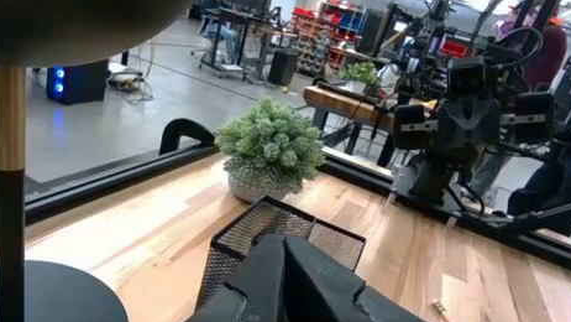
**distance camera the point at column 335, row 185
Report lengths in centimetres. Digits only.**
72.4

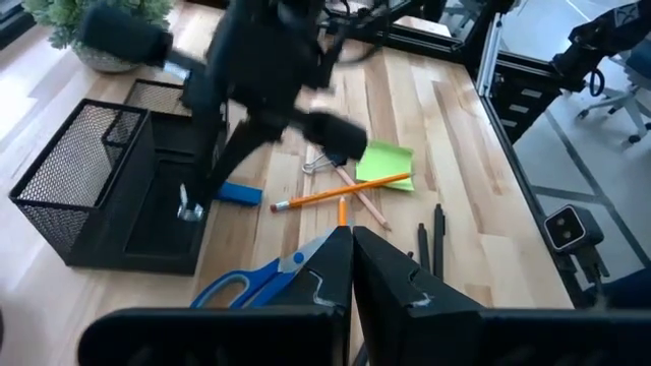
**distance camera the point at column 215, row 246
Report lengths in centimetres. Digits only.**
31.5

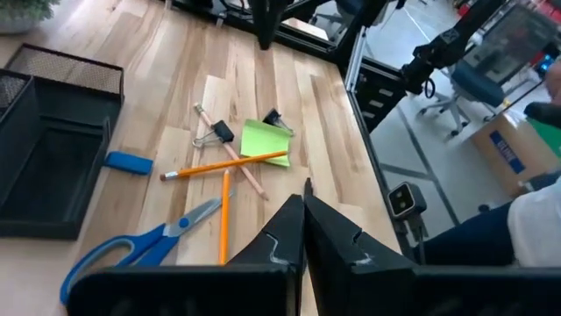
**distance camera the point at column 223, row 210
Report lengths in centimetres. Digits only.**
33.3

